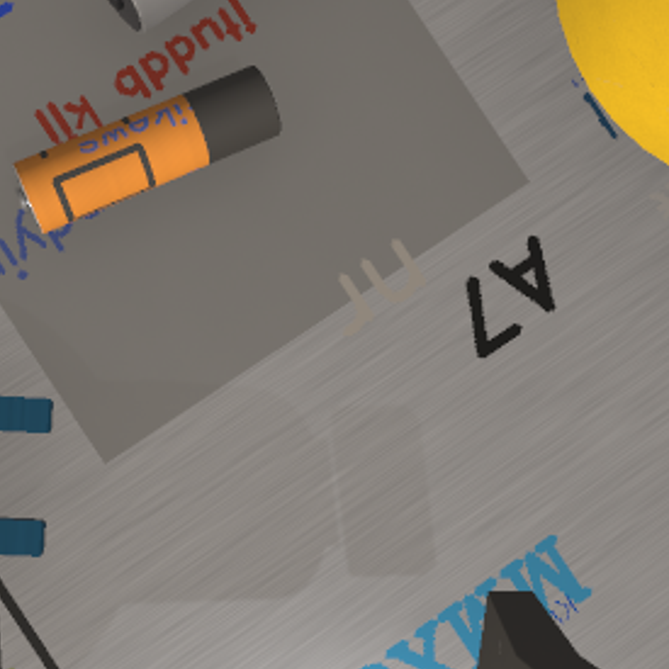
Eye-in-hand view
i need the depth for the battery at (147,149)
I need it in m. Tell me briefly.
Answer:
Roughly 0.195 metres from the viewpoint.
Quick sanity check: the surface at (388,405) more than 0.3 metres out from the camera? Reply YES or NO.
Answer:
NO
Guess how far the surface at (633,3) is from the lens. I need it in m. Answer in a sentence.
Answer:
Its depth is about 0.202 metres.
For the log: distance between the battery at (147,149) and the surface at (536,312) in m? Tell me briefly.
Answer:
roughly 0.085 metres
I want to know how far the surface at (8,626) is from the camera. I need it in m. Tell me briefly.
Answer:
About 0.197 metres from the camera.
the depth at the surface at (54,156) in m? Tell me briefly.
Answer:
Maybe 0.192 metres.
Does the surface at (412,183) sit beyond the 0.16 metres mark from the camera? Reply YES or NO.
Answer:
YES
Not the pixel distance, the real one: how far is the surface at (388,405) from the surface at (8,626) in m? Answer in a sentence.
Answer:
The distance is about 0.085 metres.
